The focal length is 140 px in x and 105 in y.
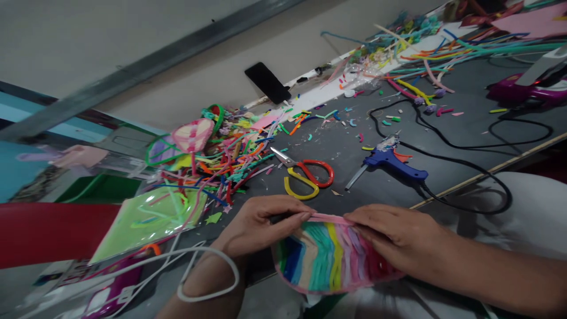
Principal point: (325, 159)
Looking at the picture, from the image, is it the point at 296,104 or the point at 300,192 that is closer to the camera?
the point at 300,192

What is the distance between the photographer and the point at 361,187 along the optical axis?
266 millimetres

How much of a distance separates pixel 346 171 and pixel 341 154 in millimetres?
57

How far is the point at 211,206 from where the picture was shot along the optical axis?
1.138 ft

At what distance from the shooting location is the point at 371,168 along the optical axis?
282 millimetres

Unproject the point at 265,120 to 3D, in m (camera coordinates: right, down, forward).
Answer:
(-0.213, -0.183, 0.502)

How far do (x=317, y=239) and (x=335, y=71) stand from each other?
2.177 feet

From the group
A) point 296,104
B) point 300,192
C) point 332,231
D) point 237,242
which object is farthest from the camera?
point 296,104

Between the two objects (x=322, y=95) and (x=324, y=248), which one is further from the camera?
(x=322, y=95)

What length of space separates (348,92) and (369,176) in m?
0.38

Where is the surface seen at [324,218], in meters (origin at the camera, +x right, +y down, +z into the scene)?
(-0.001, 0.104, 0.186)

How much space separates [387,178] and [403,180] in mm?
25

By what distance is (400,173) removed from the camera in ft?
0.80

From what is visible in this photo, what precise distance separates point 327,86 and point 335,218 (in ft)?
1.89

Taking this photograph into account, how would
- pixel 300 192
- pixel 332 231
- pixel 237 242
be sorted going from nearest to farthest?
pixel 237 242
pixel 332 231
pixel 300 192

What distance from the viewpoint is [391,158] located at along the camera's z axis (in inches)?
10.26

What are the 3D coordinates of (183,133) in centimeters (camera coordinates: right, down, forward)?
(-47.0, -11.2, 46.7)

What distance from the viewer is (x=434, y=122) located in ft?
1.00

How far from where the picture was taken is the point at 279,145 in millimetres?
411

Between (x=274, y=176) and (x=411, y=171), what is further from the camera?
(x=274, y=176)

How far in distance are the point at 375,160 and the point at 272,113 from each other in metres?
0.45

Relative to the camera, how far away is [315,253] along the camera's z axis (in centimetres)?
21.6

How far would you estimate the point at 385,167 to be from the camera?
270 mm
